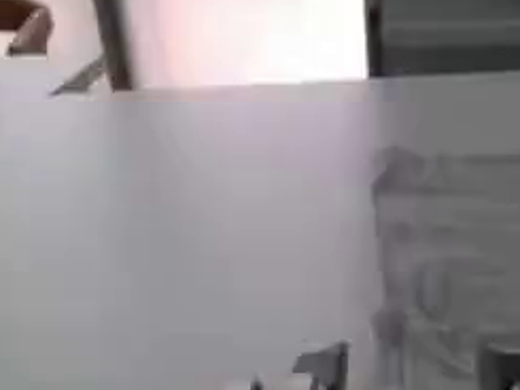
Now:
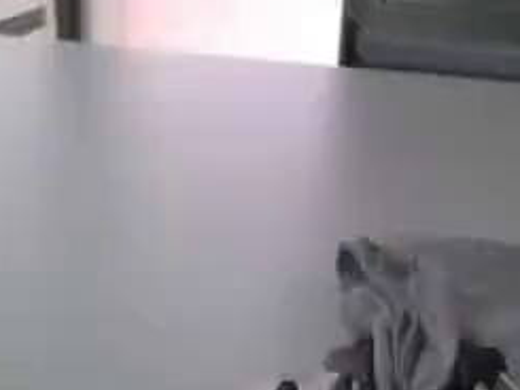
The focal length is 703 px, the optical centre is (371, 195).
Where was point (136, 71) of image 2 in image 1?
[196, 112]
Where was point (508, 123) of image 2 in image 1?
[514, 116]
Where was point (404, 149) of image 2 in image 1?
[425, 157]
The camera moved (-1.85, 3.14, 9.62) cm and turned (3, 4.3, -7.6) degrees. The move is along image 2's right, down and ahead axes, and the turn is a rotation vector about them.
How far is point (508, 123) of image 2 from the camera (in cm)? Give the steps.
In image 1: (514, 116)
Lens distortion: small
Without the rotation = (514, 116) rotated by (-3, -4.3, 7.6) degrees = (466, 170)
Parallax in y = 170 - 123 = 47 px
Pixels from centre = 170 - 195 = -25 px
Depth = (focal length × move down - pixels from centre × move ahead) / parallax = (703 × 3.14 - (-25) × 9.62) / 47 = (2207.42 - (-240.5)) / 47 = 2447.92 / 47 = 52.1 cm
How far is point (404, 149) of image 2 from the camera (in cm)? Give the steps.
In image 1: (425, 157)
Lens distortion: small
Without the rotation = (425, 157) rotated by (-3, -4.3, 7.6) degrees = (374, 198)
Parallax in y = 198 - 149 = 49 px
Pixels from centre = 198 - 195 = 3 px
Depth = (focal length × move down - pixels from centre × move ahead) / parallax = (703 × 3.14 - 3 × 9.62) / 49 = (2207.42 - 28.86) / 49 = 2178.56 / 49 = 44.5 cm
